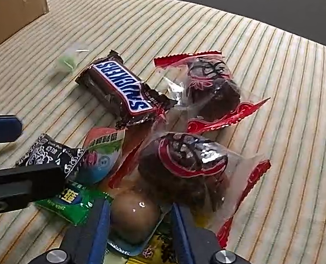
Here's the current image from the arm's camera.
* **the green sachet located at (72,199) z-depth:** 13.1 centimetres
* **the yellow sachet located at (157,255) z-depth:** 11.0 centimetres
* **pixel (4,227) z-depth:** 12.5 centimetres
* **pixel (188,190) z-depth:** 11.7 centimetres
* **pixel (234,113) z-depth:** 14.7 centimetres
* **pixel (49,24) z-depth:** 27.0 centimetres
